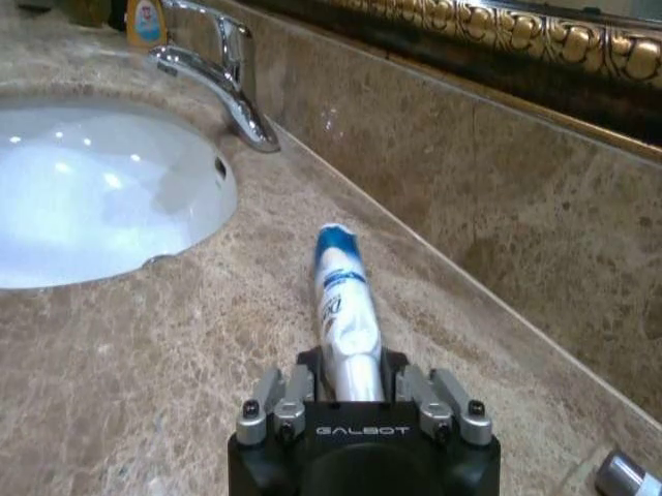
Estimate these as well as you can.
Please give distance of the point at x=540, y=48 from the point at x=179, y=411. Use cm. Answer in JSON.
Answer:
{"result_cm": 31.4}
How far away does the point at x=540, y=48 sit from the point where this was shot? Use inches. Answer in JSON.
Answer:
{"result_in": 10.1}
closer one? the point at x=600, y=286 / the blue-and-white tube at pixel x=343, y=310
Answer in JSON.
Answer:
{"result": "blue-and-white tube at pixel x=343, y=310"}
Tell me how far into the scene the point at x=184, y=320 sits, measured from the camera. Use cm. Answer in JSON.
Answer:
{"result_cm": 23.5}
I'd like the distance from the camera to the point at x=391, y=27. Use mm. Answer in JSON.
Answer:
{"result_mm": 369}
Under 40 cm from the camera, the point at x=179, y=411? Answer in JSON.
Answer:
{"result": true}
